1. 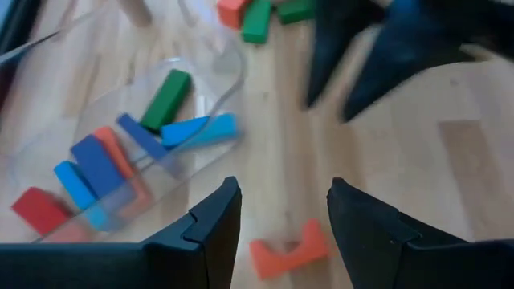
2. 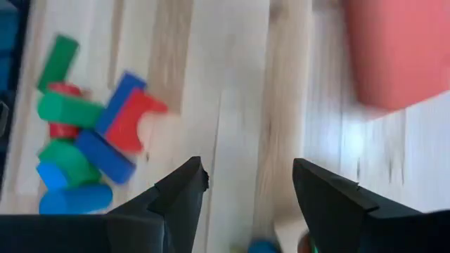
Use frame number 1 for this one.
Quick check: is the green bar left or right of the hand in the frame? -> left
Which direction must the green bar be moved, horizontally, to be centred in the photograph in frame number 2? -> right
